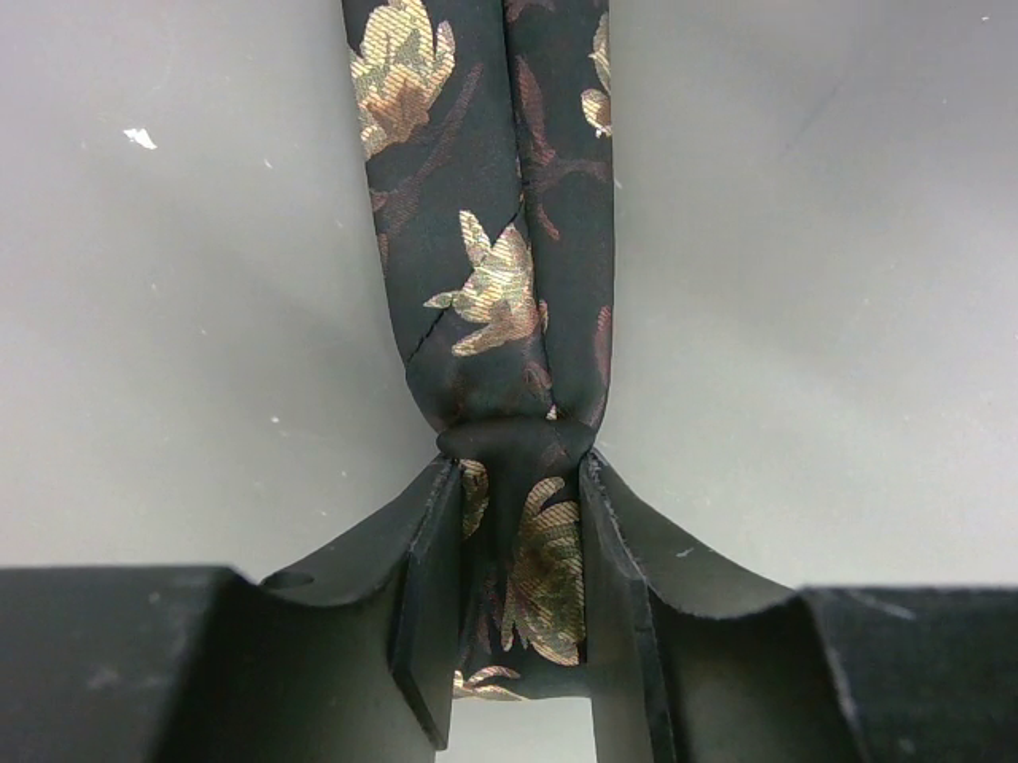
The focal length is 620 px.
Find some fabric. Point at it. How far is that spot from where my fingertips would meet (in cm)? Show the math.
Where the fingertips would meet: pixel (521, 462), depth ≈ 14.9 cm
Fabric: pixel (485, 104), depth ≈ 12.2 cm
Forward = object depth − fingertip depth = 12.2 − 14.9 = -2.7 cm
Right of the fingertips ≈ -0.7 cm
Down from the fingertips ≈ -7.4 cm
Total distance = √(forward² + right² + down²) = √((-2.7)² + (-0.7)² + (-7.4)²) = 7.9 cm
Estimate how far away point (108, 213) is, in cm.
13.9
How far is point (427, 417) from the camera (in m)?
0.144
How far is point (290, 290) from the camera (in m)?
0.142
